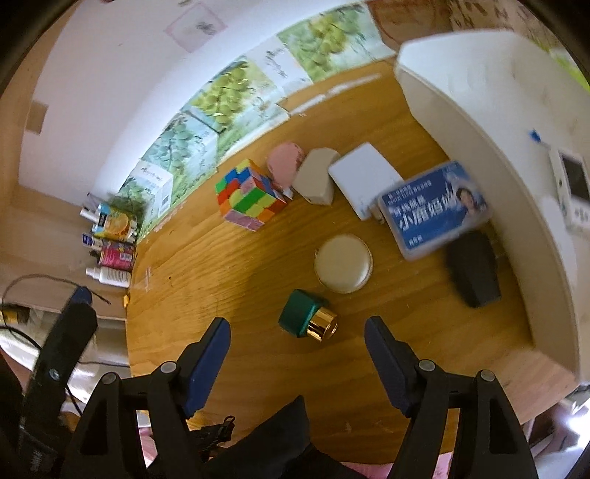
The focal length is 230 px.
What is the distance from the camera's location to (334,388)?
0.189m

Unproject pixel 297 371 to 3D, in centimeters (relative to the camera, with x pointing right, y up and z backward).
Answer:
(-0.1, -11.3, -21.2)

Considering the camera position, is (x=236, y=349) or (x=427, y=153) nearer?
(x=427, y=153)

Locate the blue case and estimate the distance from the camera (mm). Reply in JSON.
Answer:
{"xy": [437, 206], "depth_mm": 146}

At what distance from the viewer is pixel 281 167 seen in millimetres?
255

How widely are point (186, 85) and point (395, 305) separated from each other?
0.435 metres

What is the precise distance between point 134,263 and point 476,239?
0.662 metres

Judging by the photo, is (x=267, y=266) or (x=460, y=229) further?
(x=267, y=266)

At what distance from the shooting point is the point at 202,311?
29.7cm

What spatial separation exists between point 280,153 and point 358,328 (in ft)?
0.719

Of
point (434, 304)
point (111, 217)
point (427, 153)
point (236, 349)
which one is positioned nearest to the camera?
point (434, 304)

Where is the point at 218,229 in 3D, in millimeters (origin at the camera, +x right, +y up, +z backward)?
(-117, 45, -313)

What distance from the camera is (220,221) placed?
315mm

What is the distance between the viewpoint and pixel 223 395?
252 millimetres

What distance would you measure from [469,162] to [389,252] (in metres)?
0.109

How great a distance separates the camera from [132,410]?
5.5 centimetres

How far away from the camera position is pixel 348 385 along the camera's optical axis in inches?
7.25

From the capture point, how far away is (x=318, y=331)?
0.178 m
